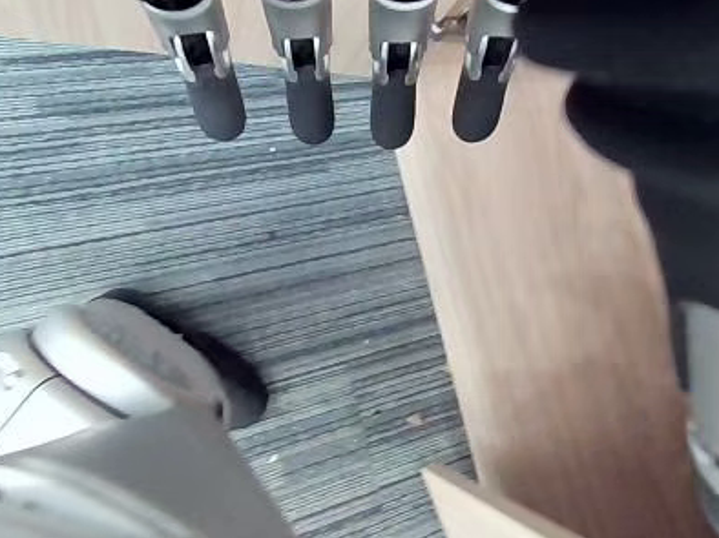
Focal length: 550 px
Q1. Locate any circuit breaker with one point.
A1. I can't find the circuit breaker in this picture.

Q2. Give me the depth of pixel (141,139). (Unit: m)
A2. About 0.572 m

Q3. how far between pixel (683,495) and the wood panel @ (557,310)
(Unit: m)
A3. About 0.252 m

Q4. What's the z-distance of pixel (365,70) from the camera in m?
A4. About 0.579 m

